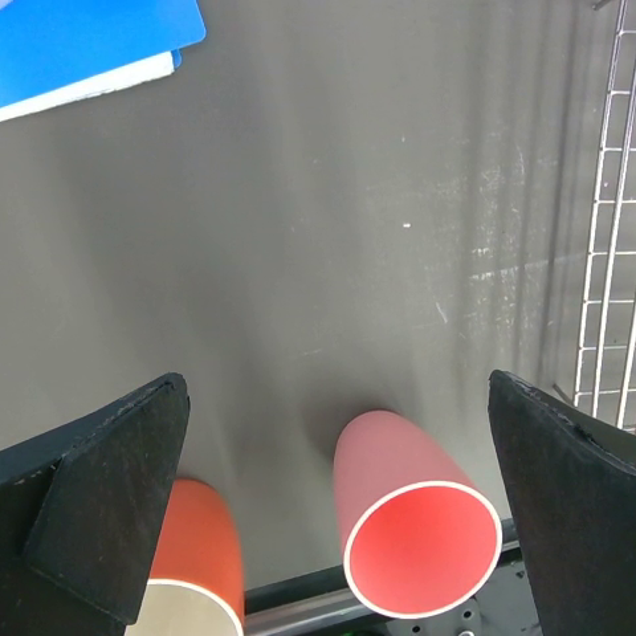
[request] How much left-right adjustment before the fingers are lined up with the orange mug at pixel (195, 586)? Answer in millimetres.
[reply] Left: 64 millimetres.
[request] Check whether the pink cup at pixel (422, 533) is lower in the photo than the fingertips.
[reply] Yes.
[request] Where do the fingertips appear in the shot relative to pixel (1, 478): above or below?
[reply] Above.
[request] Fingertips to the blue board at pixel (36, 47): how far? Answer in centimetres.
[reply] 24 centimetres.
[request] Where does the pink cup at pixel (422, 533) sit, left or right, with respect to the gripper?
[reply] Right.
